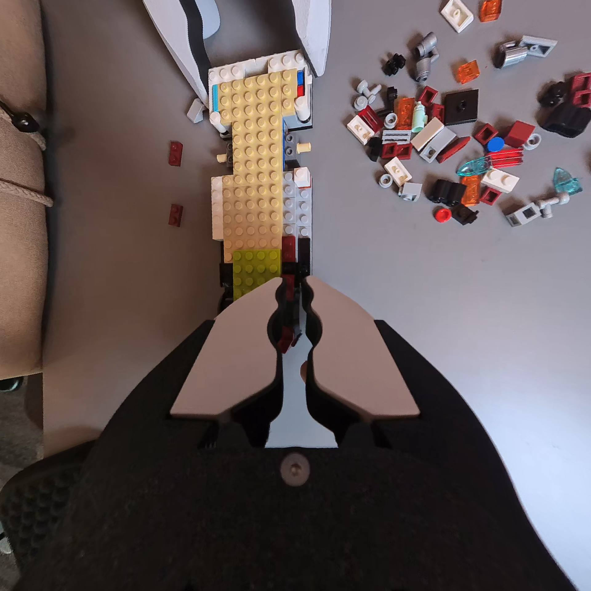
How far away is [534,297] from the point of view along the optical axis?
142mm

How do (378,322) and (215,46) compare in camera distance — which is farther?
(215,46)

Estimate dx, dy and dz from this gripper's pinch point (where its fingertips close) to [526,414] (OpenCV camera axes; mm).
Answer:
(137, 78, 3)

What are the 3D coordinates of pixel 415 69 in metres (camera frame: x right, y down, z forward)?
(0.071, -0.134, 0.147)

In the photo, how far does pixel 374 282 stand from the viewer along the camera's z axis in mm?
162

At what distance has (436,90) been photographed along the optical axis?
0.145m

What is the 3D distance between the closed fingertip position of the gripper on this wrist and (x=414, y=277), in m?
0.076

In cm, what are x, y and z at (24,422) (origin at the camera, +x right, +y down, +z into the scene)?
(-148.3, 69.7, 135.7)

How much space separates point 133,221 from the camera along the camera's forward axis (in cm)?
20.3

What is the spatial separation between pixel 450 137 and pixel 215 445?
18.3 cm

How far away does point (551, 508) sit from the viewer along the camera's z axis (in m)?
0.147

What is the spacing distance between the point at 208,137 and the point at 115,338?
18.2 centimetres

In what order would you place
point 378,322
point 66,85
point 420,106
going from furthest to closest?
point 66,85, point 420,106, point 378,322

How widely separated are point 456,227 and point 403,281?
0.141 ft

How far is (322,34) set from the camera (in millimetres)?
132

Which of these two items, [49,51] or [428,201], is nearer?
[428,201]

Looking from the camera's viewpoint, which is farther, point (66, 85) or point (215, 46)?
point (66, 85)

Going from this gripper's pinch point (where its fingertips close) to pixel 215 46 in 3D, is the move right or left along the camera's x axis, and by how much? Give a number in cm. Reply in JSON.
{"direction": "left", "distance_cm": 5.6}

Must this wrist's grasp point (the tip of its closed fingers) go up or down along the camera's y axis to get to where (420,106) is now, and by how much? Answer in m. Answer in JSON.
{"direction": "up", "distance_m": 0.100}

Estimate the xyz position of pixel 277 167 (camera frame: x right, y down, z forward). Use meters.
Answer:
(-0.011, -0.078, 0.152)

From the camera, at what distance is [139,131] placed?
19.5 centimetres

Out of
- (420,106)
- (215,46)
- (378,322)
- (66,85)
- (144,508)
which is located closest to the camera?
(144,508)

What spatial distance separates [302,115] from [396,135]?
5.8cm

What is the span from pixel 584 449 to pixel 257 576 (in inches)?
8.04

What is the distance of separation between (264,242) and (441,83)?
139 millimetres

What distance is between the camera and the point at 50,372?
23.7cm

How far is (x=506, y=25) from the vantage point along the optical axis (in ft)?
0.444
